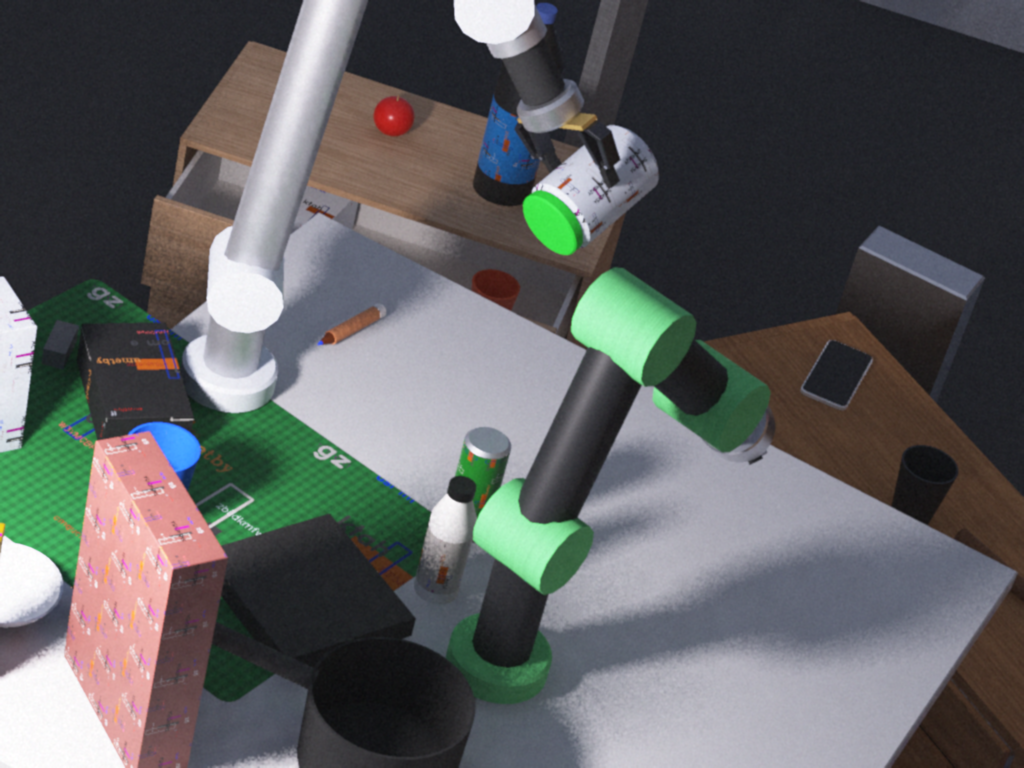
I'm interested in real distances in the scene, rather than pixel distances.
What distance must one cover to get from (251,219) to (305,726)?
610 millimetres

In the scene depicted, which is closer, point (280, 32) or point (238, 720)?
point (238, 720)

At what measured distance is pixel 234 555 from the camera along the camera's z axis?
9.948ft

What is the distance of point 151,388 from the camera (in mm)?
3173

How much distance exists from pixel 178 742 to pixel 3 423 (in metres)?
0.502

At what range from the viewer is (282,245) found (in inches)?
123.93

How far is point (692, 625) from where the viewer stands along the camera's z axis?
10.299 ft

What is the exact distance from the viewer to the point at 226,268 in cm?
315.1

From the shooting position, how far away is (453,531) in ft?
9.888

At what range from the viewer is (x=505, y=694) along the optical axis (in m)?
2.967

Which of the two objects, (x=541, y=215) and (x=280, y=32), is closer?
(x=541, y=215)

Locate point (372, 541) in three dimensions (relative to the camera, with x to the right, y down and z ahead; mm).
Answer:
(-156, 176, 3137)

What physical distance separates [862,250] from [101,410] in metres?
1.905

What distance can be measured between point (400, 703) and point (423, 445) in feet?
1.433

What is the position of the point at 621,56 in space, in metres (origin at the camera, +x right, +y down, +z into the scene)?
(0.189, -0.565, 4.845)

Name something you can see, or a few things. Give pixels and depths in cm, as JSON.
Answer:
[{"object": "bottle", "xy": [447, 543], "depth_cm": 302.4}, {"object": "marker", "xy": [353, 324], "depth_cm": 340.8}]

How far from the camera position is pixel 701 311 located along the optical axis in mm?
5133

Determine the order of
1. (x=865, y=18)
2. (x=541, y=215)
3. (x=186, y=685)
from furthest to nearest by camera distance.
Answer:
(x=865, y=18) → (x=541, y=215) → (x=186, y=685)
